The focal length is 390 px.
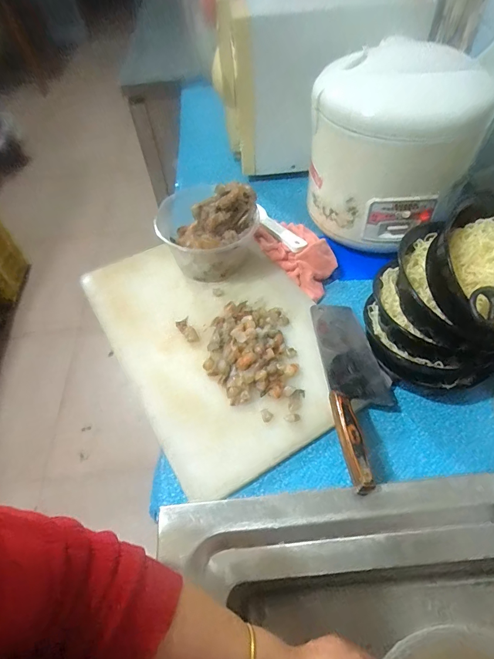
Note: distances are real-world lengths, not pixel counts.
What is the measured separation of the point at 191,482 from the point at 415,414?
0.994 ft

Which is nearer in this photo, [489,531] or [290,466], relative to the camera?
[489,531]

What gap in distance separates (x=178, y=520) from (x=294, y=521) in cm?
12.0

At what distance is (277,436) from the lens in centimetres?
48.1

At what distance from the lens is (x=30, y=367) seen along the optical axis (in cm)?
158.4

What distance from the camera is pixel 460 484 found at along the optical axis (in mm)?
404

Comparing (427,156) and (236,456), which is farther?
(427,156)

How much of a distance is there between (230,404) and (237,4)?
0.708 metres

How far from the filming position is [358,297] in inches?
25.50

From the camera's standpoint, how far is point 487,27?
2.374ft

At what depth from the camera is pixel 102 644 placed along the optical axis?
24.1 cm

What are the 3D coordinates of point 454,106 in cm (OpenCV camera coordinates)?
(31.1, -33.3, 57.6)

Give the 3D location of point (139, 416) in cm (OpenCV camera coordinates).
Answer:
(-35.6, 28.8, 128.4)

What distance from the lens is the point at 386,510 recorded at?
395 mm

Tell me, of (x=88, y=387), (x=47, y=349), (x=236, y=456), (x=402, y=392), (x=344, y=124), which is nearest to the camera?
(x=236, y=456)

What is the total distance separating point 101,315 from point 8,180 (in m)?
2.166

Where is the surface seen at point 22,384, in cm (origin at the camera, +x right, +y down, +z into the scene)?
(-90.0, 22.0, 154.7)

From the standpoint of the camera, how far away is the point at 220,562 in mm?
379

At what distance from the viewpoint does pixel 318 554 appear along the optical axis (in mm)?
378

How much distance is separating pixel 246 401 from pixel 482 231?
0.340 meters

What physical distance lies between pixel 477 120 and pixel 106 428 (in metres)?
1.248

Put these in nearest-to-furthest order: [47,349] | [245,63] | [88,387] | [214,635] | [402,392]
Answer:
[214,635]
[402,392]
[245,63]
[88,387]
[47,349]

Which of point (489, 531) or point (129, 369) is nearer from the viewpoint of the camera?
point (489, 531)
